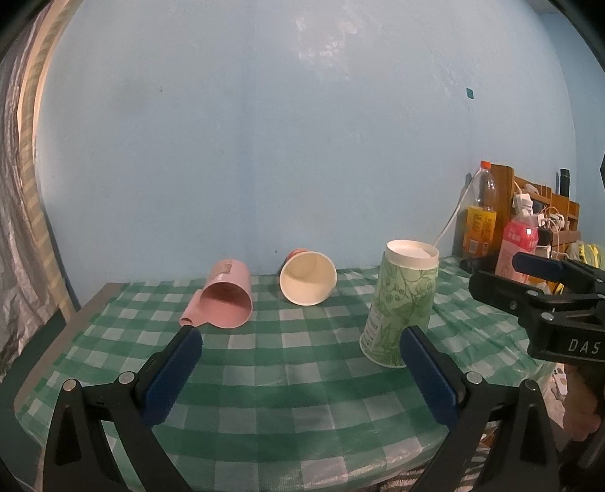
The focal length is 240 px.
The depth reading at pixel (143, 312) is 32.2 cm.
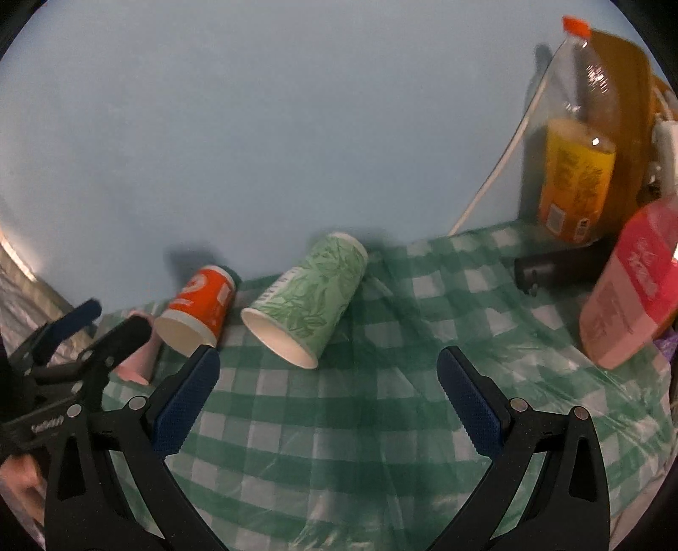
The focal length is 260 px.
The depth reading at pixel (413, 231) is 30.4 cm.
